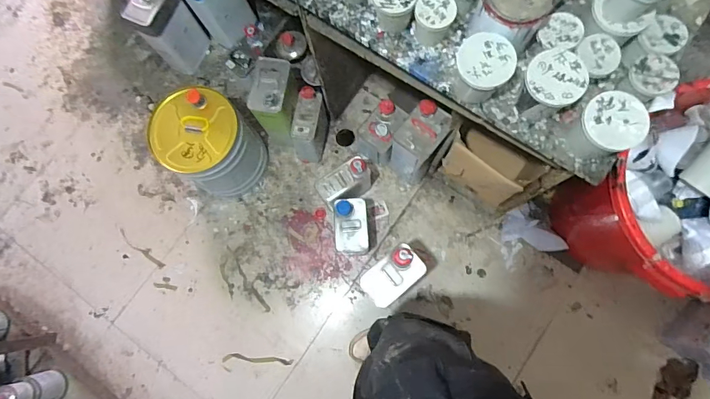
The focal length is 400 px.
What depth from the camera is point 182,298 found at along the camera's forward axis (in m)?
1.37

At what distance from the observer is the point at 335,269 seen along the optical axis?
1.34 m

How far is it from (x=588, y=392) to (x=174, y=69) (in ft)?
5.57

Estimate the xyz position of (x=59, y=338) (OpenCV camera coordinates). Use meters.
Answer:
(-1.000, 0.470, 1.367)

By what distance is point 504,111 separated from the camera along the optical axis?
0.71 meters

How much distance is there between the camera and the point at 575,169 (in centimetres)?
69.5

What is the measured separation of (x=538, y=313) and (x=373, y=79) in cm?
94.2

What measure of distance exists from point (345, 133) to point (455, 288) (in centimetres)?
63.3

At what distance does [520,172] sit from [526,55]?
2.034ft

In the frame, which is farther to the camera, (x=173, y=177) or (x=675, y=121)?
(x=173, y=177)

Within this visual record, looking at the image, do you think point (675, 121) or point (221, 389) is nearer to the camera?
point (675, 121)

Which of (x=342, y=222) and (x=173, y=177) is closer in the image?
(x=342, y=222)

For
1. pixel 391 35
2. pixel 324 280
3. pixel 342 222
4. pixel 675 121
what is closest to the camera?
pixel 391 35

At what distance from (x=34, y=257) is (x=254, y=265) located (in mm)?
765

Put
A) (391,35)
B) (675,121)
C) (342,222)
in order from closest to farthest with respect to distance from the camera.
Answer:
(391,35)
(675,121)
(342,222)

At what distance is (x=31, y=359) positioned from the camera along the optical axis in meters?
1.37

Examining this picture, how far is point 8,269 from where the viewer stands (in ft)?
4.60

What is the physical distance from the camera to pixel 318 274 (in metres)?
1.34

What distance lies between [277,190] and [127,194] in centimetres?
51.4

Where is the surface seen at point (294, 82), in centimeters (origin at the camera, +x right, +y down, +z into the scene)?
(-18.5, -35.6, 123.3)

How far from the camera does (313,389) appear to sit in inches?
50.39

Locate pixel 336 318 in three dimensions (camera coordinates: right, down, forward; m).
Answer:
(-0.059, 0.387, 1.318)

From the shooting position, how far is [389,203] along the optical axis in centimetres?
137.5
